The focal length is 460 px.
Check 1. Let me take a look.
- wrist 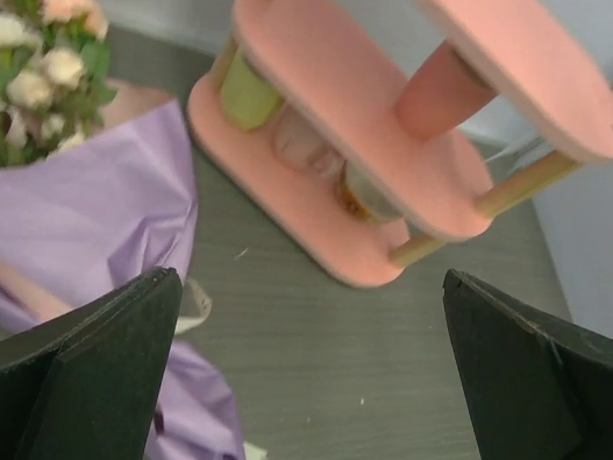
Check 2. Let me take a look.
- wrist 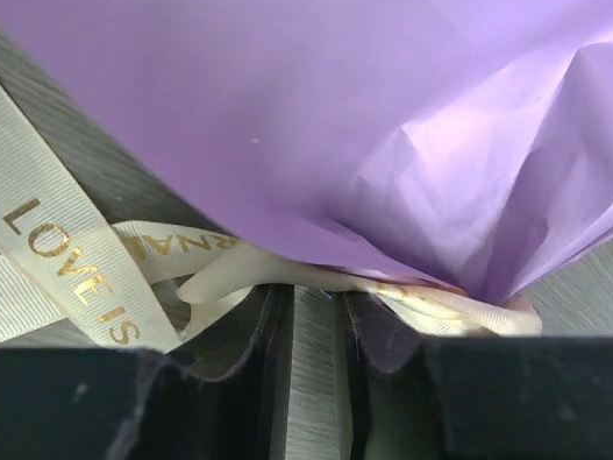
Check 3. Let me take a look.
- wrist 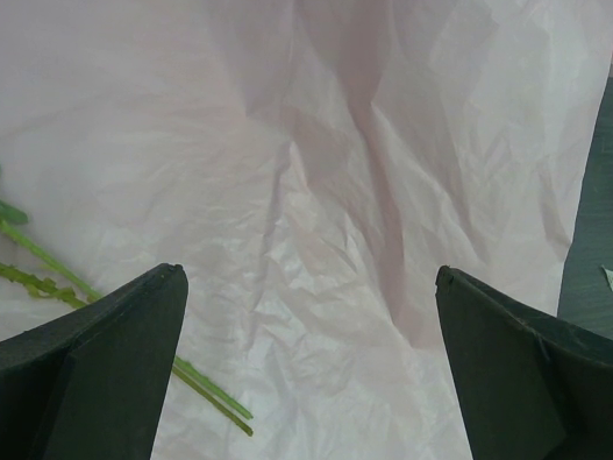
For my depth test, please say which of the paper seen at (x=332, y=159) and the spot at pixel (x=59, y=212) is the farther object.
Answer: the paper seen at (x=332, y=159)
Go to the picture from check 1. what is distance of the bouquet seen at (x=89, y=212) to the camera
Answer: about 425 mm
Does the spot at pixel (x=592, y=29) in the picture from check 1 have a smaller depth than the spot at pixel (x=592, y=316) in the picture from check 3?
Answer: no
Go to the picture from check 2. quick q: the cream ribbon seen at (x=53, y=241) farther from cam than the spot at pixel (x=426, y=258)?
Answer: no
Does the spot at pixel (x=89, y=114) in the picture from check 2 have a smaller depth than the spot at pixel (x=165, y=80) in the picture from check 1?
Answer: yes
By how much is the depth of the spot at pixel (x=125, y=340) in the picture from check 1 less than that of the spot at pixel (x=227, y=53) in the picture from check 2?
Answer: 23 mm
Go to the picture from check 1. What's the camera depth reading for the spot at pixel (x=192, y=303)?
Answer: about 476 mm
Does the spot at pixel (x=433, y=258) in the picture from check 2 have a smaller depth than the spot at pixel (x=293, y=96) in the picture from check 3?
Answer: yes
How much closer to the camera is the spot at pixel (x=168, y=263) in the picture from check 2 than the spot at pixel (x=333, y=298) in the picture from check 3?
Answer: 252 mm
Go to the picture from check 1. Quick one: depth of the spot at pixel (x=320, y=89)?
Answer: about 493 mm
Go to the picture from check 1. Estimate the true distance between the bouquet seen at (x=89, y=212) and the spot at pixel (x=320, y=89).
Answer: about 264 mm
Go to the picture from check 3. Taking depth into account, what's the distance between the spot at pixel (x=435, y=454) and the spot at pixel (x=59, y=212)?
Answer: about 356 mm
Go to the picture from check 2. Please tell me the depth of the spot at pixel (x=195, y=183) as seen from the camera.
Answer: about 141 mm
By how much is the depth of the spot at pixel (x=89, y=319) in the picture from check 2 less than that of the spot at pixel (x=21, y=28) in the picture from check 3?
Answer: 241 mm
